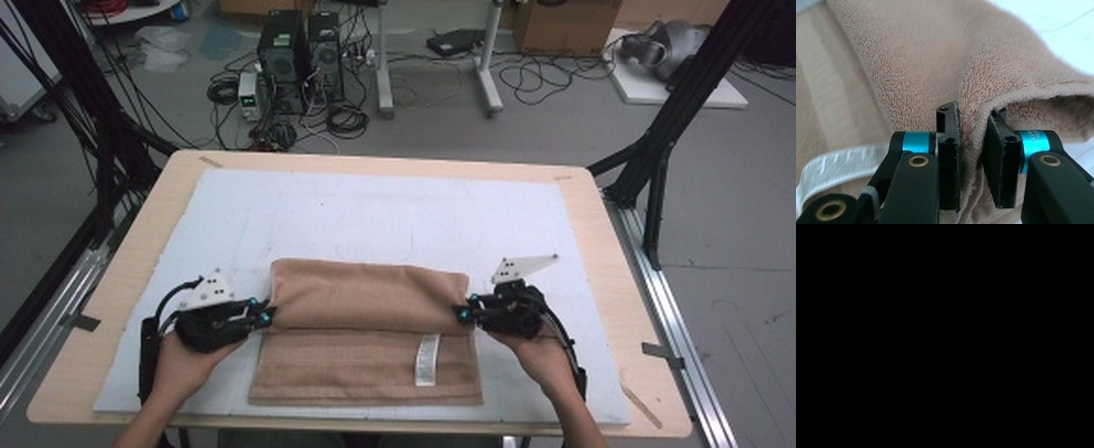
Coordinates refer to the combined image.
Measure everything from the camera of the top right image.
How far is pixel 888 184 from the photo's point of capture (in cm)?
7.1

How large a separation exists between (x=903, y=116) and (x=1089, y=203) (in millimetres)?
102

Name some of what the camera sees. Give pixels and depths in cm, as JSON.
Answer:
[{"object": "white label", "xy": [842, 165], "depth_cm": 16.8}]

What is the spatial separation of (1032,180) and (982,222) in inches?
2.52

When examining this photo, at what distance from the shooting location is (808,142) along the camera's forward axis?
0.20 metres

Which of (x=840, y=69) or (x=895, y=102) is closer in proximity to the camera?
(x=895, y=102)

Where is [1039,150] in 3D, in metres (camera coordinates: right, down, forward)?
(0.031, 0.013, 0.079)

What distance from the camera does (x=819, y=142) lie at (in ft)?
0.65

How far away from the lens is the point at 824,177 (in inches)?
6.43

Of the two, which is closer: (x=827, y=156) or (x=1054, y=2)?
(x=827, y=156)

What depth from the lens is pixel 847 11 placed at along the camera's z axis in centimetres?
21.5

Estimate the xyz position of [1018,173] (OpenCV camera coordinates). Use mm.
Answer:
(25, 20, 80)

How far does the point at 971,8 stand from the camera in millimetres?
206

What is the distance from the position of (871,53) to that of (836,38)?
122 millimetres

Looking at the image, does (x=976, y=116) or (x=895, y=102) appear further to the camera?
(x=895, y=102)

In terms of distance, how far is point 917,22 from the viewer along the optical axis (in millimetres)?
203

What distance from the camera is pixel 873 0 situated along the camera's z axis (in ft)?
0.74
